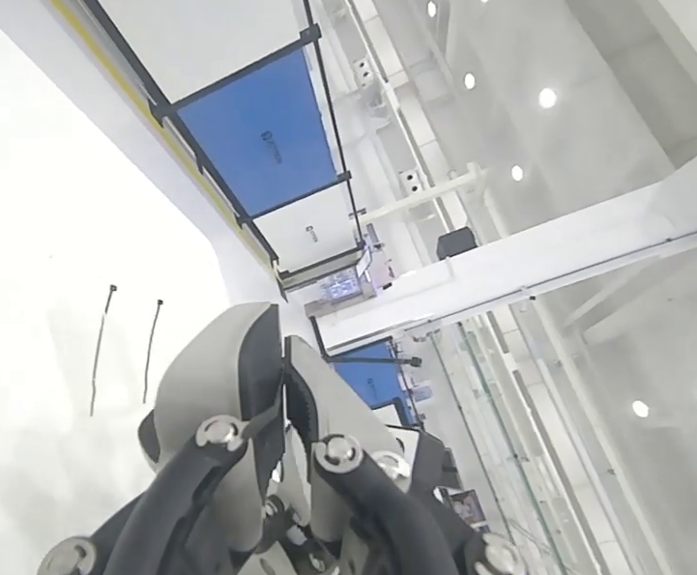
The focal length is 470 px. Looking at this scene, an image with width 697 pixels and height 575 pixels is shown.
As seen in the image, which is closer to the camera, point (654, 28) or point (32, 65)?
point (32, 65)

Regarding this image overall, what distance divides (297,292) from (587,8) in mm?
3129

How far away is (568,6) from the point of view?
148.08 inches

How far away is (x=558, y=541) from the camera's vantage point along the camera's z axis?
4.670 metres

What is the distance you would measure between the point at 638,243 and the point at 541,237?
1.999 ft

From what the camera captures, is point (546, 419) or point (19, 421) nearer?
point (19, 421)

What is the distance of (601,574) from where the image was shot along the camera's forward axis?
4.459 m

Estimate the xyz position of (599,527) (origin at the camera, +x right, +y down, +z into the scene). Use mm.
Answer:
(2491, 2402, 4509)

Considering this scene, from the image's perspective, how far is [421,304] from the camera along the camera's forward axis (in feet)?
13.084

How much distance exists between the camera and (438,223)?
4965 mm

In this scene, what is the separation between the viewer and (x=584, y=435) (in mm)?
4567

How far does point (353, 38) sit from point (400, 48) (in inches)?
22.27

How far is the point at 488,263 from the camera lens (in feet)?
12.727

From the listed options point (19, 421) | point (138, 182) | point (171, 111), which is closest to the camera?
point (19, 421)

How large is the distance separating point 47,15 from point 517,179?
4161 mm

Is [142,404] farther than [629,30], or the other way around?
[629,30]

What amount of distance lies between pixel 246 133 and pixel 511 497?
4577 mm

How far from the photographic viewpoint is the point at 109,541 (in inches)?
2.71

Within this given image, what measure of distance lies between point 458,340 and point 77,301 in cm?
522.5

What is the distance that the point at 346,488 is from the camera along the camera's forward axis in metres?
0.082

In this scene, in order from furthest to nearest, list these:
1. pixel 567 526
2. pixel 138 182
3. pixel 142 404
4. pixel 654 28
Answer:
pixel 567 526, pixel 654 28, pixel 138 182, pixel 142 404

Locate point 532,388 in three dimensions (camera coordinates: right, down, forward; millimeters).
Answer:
(1976, 1115, 5014)

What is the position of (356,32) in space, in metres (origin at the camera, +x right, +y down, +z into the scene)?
(0.044, -2.661, 4.960)
